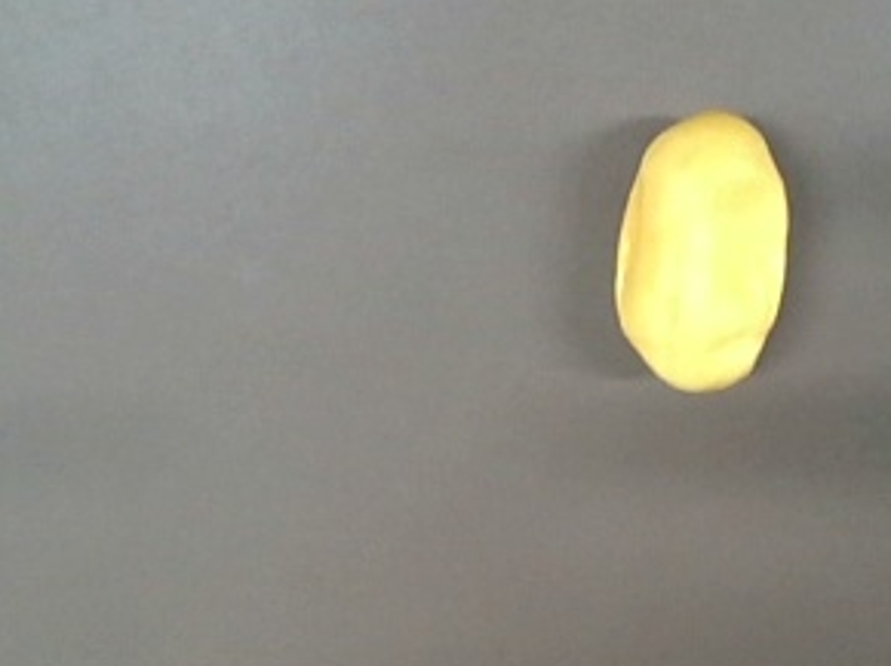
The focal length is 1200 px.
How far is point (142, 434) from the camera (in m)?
0.450
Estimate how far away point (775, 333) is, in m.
0.434
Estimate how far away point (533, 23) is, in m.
0.414
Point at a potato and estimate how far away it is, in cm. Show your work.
Position in the image: (698, 265)
Opposite edges: (692, 391), (711, 113)
Apparent size = sqrt((711 - 692)^2 + (391 - 113)^2) = 279 px
Real size ≈ 9.1 cm
Depth = focal length * real size / apparent size = 1200 * 9.1 / 279 = 39.1 cm
